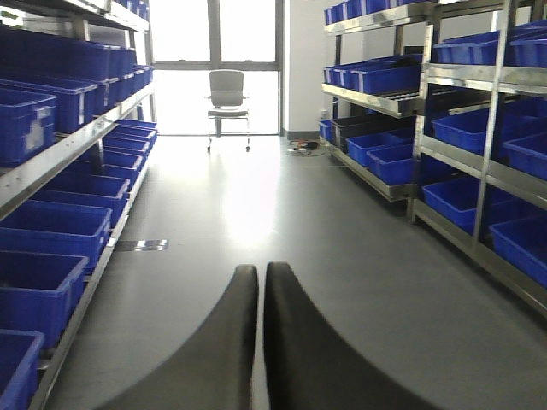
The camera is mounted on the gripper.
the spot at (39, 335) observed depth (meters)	1.00
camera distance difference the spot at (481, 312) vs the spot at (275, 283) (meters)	1.65
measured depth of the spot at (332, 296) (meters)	1.87
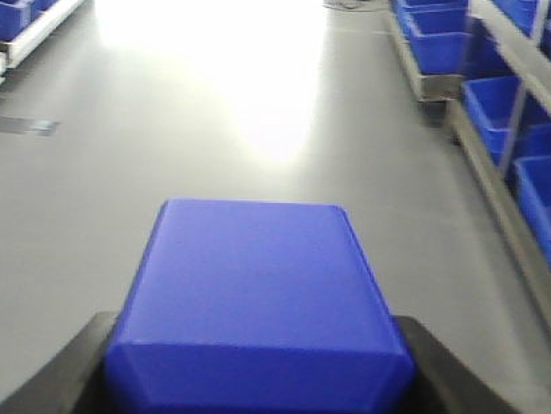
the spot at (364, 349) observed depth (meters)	0.10
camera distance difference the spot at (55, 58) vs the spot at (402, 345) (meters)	3.08
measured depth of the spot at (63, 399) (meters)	0.08
